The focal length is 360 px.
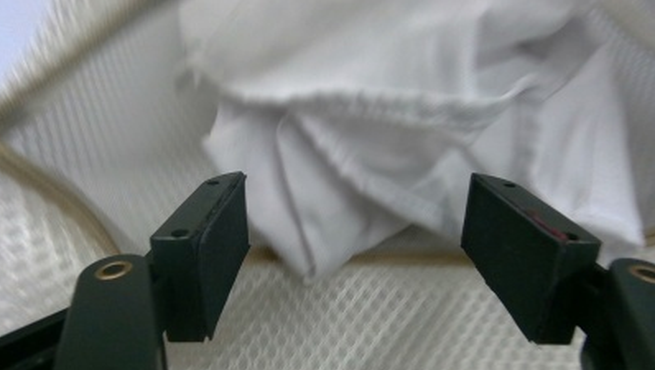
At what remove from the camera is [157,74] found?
167 mm

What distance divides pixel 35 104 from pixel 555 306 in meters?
0.20

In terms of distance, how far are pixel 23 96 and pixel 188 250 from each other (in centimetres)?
14.6

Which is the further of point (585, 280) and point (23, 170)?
point (23, 170)

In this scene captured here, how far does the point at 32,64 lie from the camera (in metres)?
0.16

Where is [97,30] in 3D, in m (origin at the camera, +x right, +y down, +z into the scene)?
(-0.117, -0.079, 0.178)

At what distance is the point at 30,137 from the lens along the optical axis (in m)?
0.14

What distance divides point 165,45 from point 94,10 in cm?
4.8

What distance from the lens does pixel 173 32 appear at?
0.18m

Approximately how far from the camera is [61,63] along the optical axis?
16.5 cm

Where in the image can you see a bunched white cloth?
(369, 148)

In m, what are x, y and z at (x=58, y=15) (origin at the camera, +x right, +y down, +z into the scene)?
(-0.144, -0.091, 0.186)

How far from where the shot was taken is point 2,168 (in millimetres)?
132

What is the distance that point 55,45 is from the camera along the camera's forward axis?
17.2 centimetres

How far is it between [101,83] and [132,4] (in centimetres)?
5.9

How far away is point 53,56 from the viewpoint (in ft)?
0.55
